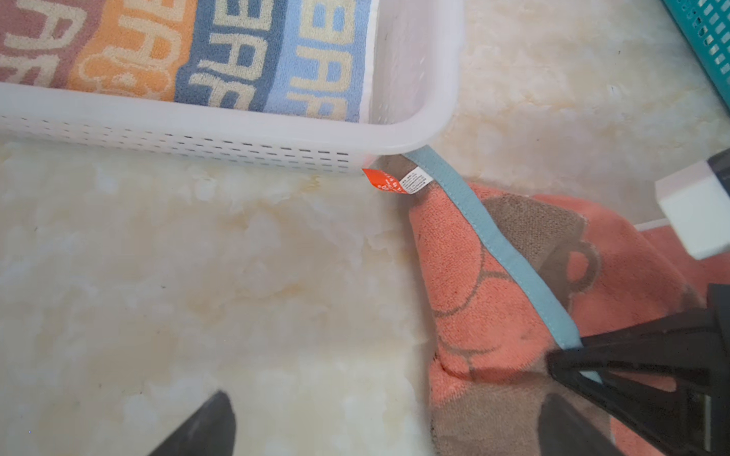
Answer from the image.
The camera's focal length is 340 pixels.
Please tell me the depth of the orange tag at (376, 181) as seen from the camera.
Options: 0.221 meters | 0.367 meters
0.221 meters

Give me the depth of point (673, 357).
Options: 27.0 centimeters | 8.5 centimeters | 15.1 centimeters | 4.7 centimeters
15.1 centimeters

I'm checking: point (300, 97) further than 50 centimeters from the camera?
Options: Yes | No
No

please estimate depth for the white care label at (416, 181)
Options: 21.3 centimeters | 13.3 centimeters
21.3 centimeters

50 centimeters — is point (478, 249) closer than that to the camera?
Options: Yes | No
Yes

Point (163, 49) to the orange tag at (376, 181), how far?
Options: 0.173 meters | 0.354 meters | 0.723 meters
0.173 meters

